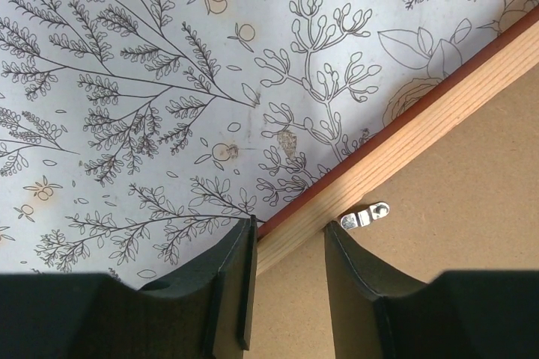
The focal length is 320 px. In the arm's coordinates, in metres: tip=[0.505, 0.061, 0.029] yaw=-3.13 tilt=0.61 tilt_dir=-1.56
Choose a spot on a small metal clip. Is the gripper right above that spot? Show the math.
Small metal clip: at (355, 220)
Spot straight below the gripper: (291, 223)
Gap right in the picture: about 0.029 m
Gap up in the picture: about 0.002 m
Picture right, in the arm's axes = (cos(yaw), sin(yaw)) = (cos(-3.13), sin(-3.13)) = (-1.000, -0.012)
Picture up, in the arm's axes = (-sin(yaw), cos(yaw)) = (0.012, -1.000)
Move = gap right * picture right + gap up * picture up = 0.029 * (-1.000, -0.012) + 0.002 * (0.012, -1.000) = (-0.029, -0.002) m
Target = tip + move = (0.505, 0.061) + (-0.029, -0.002) = (0.476, 0.059) m
Distance to move = sqrt((-0.029)^2 + (-0.002)^2) = 0.029 m
Lined up (within 0.02 m)? 0.029 >= 0.02, so no
